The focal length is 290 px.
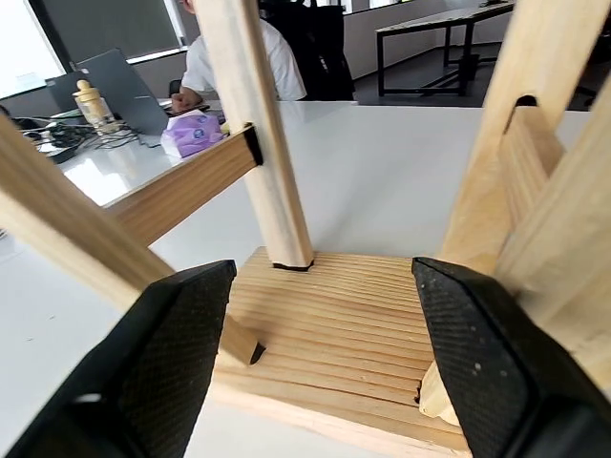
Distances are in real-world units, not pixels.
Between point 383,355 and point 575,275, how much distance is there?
0.432ft

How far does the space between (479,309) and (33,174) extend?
128mm

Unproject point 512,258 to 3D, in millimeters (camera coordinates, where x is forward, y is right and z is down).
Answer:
(76, 52, 3)

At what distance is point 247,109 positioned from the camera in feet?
0.592

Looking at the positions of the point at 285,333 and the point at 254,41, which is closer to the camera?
the point at 254,41

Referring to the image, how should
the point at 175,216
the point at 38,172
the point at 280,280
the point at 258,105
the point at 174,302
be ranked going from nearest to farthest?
the point at 174,302 < the point at 38,172 < the point at 175,216 < the point at 258,105 < the point at 280,280

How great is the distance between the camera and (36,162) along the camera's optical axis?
89 millimetres

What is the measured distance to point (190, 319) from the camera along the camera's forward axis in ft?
0.236

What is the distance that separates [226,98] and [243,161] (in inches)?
1.58

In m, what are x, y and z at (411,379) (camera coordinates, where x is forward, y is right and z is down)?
(0.165, 0.055, 0.075)

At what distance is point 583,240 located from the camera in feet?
0.202

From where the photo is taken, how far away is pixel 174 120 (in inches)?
26.36

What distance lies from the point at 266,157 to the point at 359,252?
14.8 cm

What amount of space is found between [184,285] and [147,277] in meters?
0.052

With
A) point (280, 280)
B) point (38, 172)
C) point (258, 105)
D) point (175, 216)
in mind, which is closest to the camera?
point (38, 172)

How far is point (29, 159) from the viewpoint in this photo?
0.283ft

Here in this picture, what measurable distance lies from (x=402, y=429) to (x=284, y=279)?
0.458 feet

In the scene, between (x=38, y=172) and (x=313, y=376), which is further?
(x=313, y=376)

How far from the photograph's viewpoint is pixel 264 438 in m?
0.175

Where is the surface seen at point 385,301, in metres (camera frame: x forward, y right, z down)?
(0.214, 0.052, 0.040)

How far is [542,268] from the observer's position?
0.067 metres

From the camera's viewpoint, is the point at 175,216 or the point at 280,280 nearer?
the point at 175,216

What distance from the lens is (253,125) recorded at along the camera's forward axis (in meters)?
0.186
